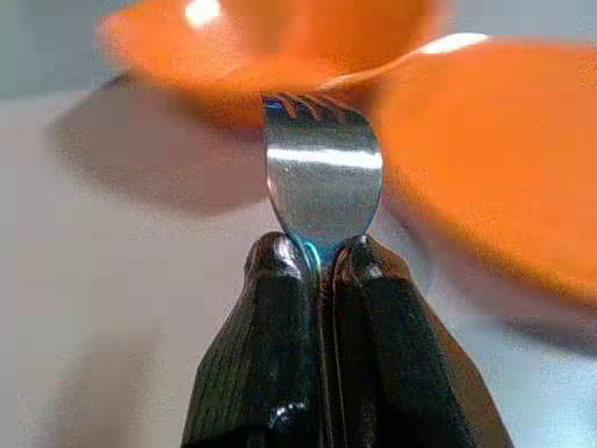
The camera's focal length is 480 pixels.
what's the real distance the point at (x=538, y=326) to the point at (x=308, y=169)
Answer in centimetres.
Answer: approx 12.2 centimetres
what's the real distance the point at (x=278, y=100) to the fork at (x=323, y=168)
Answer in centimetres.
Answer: approx 2.6 centimetres
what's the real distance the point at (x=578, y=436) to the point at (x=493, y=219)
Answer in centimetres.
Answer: approx 9.1 centimetres
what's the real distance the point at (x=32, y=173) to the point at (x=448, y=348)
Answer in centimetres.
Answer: approx 26.1 centimetres
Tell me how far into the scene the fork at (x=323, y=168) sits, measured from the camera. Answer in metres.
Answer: Around 0.108 metres.
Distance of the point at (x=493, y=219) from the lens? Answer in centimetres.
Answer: Roughly 21.1 centimetres.
